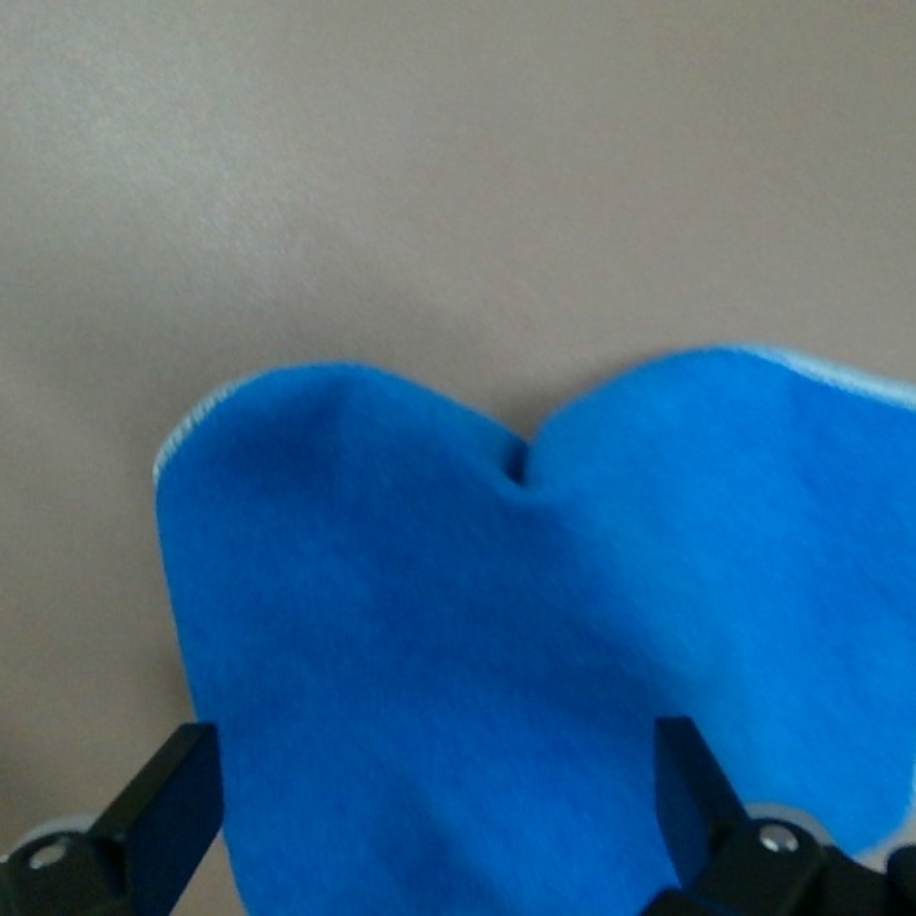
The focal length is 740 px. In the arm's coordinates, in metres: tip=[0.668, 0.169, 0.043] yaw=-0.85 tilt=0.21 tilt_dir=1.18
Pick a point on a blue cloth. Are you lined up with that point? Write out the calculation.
Blue cloth: at (443, 619)
Going straight down, the gripper lands at: (456, 698)
Offset right in the image ≈ -0.002 m
Offset up in the image ≈ 0.020 m
Image right, in the arm's axes = (cos(yaw), sin(yaw)) = (cos(-0.85), sin(-0.85)) = (0.660, -0.751)
Image up, in the arm's axes = (-sin(yaw), cos(yaw)) = (0.751, 0.660)
Move = offset right · image right + offset up · image up = -0.002 · (0.660, -0.751) + 0.020 · (0.751, 0.660) = (0.014, 0.015) m
New position = tip + move = (0.668, 0.169) + (0.014, 0.015) = (0.682, 0.184) m
Distance to move = √(0.014² + 0.015²) = 0.021 m
Lined up (within 0.02 m)? 0.021 ≥ 0.02, so no
